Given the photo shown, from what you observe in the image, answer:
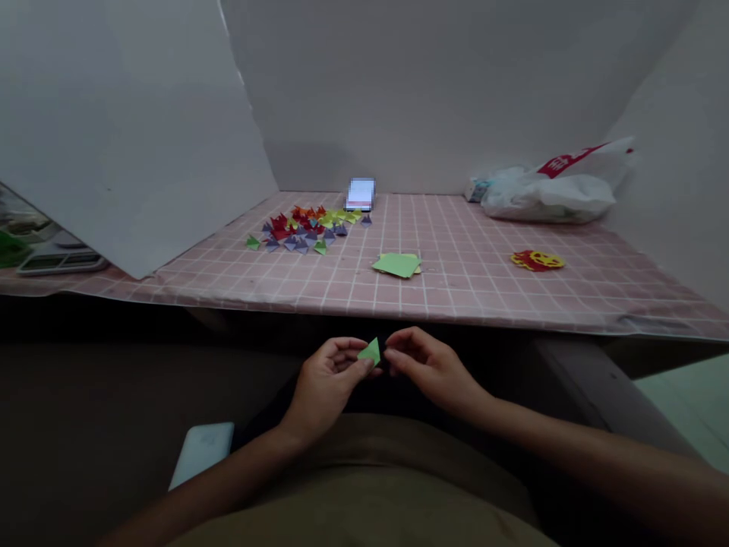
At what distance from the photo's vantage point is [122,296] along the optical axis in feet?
1.295

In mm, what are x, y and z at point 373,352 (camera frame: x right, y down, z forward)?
(11, 130, 292)

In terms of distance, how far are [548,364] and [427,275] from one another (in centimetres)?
23.9

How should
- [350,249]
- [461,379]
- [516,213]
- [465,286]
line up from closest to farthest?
[461,379] → [465,286] → [350,249] → [516,213]

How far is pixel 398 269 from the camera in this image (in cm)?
42.3

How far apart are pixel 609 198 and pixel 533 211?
0.428 feet

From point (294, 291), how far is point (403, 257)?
22.2cm

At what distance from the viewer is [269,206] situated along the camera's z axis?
0.696m

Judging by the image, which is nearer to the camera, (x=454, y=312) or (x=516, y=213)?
(x=454, y=312)

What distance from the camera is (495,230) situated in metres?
0.583

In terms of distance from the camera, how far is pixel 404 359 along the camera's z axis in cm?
26.2

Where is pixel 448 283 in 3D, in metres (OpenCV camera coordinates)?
(0.143, 0.022, 0.408)

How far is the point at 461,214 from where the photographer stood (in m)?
0.664

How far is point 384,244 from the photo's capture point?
0.520 metres

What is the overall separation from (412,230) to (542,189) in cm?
30.2

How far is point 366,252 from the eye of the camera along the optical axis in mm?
490

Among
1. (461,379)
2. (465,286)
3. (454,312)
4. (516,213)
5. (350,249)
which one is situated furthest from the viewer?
(516,213)

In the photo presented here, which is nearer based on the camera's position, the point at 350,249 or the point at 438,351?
the point at 438,351

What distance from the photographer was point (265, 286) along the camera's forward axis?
0.400 meters

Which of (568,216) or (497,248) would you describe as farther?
(568,216)

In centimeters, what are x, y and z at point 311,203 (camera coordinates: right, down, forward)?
(-16.1, -28.2, 72.2)

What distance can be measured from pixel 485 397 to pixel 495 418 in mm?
22

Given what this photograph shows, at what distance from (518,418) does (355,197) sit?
677 millimetres
